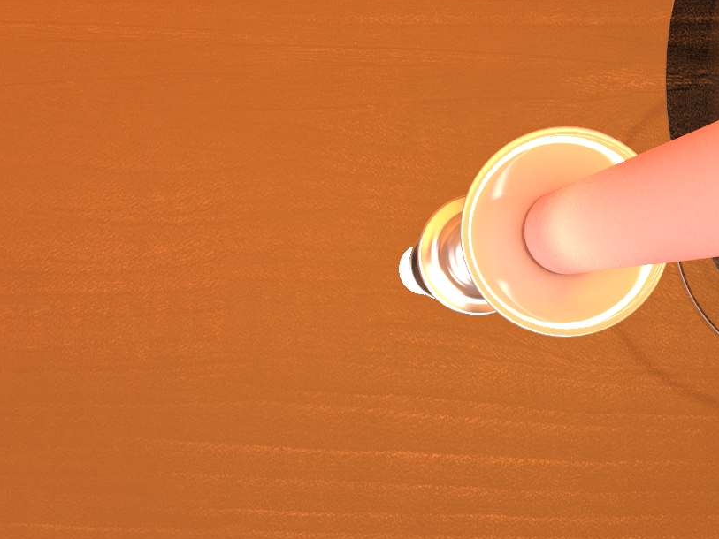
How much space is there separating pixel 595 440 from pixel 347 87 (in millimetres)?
155

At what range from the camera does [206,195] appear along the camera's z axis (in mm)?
284

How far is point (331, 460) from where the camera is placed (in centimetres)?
28

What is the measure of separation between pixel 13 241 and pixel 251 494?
0.41 ft

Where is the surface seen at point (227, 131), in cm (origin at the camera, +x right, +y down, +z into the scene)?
(-5, -5, 28)

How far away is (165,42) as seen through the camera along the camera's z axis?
0.93 feet

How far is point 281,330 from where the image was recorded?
0.28 metres

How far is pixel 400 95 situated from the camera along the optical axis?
0.93 ft

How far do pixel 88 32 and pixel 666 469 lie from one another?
0.26m

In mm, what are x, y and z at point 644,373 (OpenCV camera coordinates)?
(102, 37, 278)

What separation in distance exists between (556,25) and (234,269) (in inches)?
5.7

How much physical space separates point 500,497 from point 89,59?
0.22 metres

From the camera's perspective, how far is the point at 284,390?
0.93 ft

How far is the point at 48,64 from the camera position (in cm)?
29

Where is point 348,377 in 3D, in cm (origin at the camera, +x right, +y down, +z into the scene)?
(0, 4, 28)

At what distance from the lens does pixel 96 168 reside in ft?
0.93

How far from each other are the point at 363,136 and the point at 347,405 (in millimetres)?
97

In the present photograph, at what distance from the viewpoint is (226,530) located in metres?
0.28
